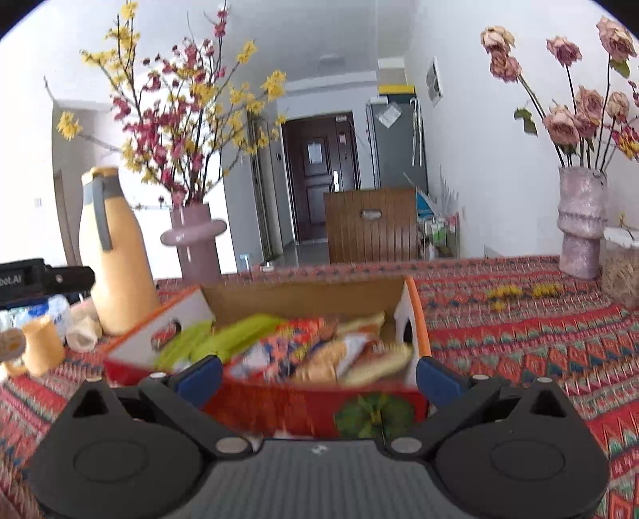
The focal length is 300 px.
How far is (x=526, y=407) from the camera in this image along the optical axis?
2.36 inches

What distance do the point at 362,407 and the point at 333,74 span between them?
15.235 feet

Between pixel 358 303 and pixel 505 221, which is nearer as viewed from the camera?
pixel 358 303

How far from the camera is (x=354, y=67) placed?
322.8cm

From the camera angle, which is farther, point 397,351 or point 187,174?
point 187,174

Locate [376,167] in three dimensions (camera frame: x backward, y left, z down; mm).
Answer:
(-2881, -585, -1263)

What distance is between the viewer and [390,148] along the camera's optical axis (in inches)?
108.20

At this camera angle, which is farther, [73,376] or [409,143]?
[409,143]

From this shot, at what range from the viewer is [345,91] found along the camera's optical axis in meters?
3.80

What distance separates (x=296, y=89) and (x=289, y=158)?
1169 mm

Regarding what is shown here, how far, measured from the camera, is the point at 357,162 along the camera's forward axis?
4.41m

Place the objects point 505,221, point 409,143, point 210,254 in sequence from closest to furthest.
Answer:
point 210,254 < point 505,221 < point 409,143

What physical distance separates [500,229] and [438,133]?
130.9 centimetres

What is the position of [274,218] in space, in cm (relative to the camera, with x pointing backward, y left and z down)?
(-387.4, 61.6, -93.8)

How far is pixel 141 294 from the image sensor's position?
1.574 feet

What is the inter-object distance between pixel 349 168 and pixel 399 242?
372.5 cm

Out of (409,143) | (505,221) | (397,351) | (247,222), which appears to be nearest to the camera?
(397,351)

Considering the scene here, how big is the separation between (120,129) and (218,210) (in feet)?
5.68

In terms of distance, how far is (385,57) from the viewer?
2.81 meters

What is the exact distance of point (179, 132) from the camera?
45.2 centimetres

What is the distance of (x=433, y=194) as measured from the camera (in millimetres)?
2556

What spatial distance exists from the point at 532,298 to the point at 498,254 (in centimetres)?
100.3

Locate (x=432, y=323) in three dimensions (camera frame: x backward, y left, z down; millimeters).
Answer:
(-392, -156, 49)
